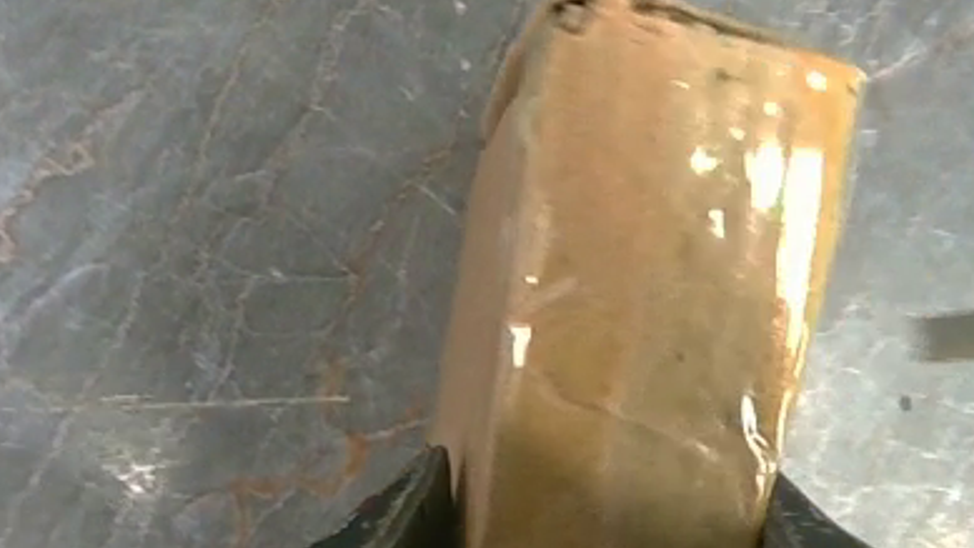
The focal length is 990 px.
Q: is it lined up with the box at (649, 246) within 0.02 meters or not
A: no
Q: Depth of the box at (649, 246) from the viewer? No need to be exact.
A: around 0.11 meters
